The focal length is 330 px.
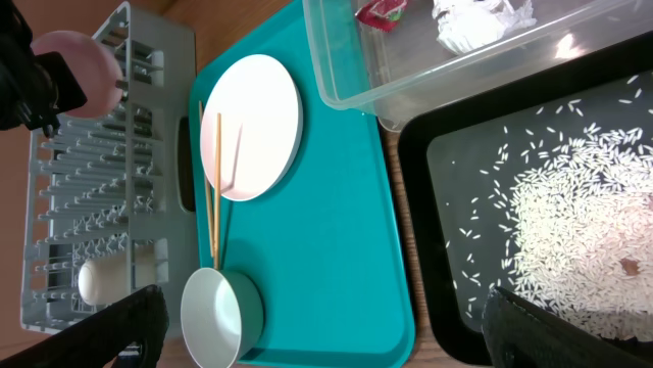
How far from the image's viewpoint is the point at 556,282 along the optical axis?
0.23 metres

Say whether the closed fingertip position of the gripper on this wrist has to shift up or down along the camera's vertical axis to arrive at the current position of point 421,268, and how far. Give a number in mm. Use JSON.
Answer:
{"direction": "down", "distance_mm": 34}

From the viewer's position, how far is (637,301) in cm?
20.6

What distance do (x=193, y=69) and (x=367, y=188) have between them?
15.02 inches

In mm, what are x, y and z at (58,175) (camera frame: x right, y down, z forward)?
(-609, -17, 753)

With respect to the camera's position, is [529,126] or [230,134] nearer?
[529,126]

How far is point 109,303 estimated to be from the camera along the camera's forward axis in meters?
0.43

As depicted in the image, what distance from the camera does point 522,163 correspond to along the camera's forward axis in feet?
0.82

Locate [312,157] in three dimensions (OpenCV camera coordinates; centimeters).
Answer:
(-1.2, -2.8, 37.7)

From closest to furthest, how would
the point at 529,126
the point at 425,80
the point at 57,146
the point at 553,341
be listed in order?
the point at 553,341, the point at 425,80, the point at 529,126, the point at 57,146

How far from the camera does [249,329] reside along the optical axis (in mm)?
380

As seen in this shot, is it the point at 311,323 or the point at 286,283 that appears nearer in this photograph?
the point at 311,323

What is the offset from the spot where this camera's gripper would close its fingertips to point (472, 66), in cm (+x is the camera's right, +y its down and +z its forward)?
(8.8, -10.3, 9.9)

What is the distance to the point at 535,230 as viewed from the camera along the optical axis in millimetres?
242

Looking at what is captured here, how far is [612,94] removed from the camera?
8.72 inches

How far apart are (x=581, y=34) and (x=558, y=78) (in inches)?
1.85

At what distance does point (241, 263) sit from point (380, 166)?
0.23 m

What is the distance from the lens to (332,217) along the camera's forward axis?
1.155 ft

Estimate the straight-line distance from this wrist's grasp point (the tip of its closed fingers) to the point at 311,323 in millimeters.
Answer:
285

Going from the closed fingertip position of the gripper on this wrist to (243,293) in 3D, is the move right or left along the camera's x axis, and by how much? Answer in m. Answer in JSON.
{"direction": "left", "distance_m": 0.094}

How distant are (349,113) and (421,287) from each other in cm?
18.6

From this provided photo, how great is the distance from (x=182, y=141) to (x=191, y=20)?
230 millimetres

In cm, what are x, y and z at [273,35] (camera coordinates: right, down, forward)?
(-6.5, -19.2, 43.0)

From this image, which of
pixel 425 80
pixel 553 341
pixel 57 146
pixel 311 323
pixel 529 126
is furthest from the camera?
pixel 57 146

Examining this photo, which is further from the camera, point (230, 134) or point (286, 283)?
point (230, 134)

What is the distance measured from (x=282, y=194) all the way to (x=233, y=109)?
5.87 inches

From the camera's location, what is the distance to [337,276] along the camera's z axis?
34.1 centimetres
